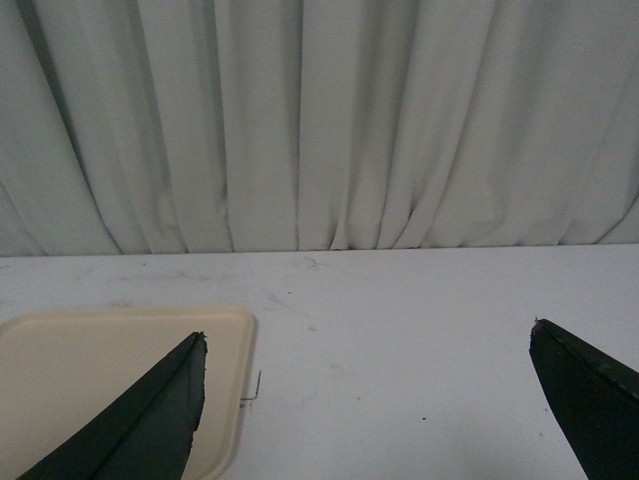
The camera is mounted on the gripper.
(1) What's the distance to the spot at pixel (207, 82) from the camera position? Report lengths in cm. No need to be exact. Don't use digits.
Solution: forty-five centimetres
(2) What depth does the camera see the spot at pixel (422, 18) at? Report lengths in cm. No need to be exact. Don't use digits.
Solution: forty-two centimetres
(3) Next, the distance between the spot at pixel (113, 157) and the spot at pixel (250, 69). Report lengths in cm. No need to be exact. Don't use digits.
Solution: twenty-one centimetres
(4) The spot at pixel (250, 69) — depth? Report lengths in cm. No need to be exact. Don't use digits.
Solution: forty-five centimetres
